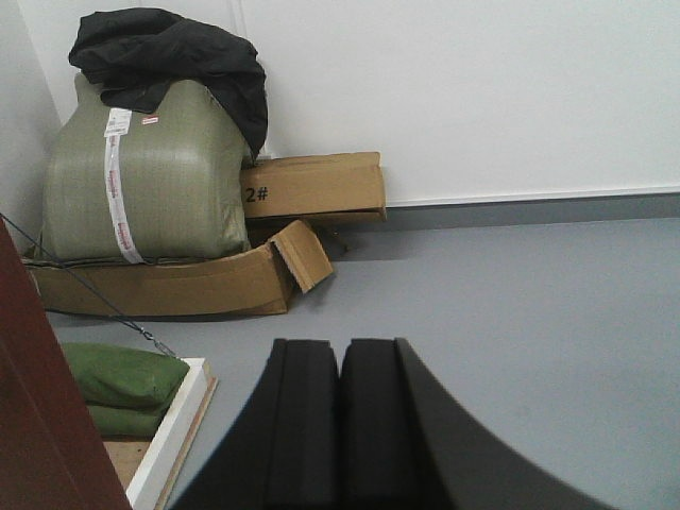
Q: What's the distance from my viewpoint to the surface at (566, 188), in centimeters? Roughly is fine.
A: 199 centimeters.
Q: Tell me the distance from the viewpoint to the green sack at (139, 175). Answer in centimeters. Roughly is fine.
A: 155 centimeters.
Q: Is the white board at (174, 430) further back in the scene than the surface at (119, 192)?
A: No.
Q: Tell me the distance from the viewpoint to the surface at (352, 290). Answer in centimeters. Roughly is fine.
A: 181 centimeters.
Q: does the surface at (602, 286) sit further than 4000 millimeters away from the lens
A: No.
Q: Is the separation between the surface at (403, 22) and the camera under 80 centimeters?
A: No.
